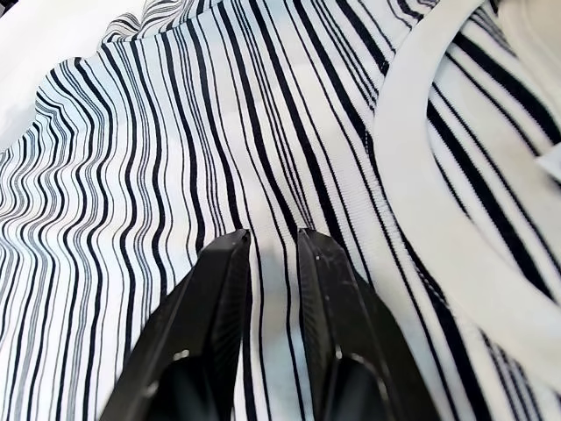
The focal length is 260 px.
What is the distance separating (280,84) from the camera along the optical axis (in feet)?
0.45

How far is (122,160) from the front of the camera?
0.17 metres

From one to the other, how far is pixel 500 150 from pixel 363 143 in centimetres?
4.6

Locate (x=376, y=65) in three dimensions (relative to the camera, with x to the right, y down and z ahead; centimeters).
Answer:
(4.2, -7.3, 12.0)

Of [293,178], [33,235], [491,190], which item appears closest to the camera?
[491,190]

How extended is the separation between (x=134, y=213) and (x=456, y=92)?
6.35 inches

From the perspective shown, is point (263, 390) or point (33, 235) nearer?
point (263, 390)

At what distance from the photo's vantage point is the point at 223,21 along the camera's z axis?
0.17 m

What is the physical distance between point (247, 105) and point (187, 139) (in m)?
0.04

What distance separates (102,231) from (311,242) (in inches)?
5.27

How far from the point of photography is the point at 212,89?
156 millimetres

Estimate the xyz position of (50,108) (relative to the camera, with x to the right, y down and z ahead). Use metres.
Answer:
(-0.185, -0.093, 0.210)

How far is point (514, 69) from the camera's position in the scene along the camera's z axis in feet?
0.31

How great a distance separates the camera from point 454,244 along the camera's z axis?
85 millimetres

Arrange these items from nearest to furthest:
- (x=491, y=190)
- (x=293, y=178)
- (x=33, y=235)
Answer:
(x=491, y=190) < (x=293, y=178) < (x=33, y=235)

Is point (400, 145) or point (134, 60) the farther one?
point (134, 60)

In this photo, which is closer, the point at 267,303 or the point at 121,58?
the point at 267,303

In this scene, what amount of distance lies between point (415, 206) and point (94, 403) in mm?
165

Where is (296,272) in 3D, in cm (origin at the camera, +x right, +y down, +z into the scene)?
(0.5, 1.8, 10.3)

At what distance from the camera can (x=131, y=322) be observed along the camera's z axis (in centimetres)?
13.0

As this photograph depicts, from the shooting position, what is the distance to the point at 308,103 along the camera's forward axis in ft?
0.42

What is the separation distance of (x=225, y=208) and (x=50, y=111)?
7.62 inches

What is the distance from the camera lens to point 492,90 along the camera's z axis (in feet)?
0.31
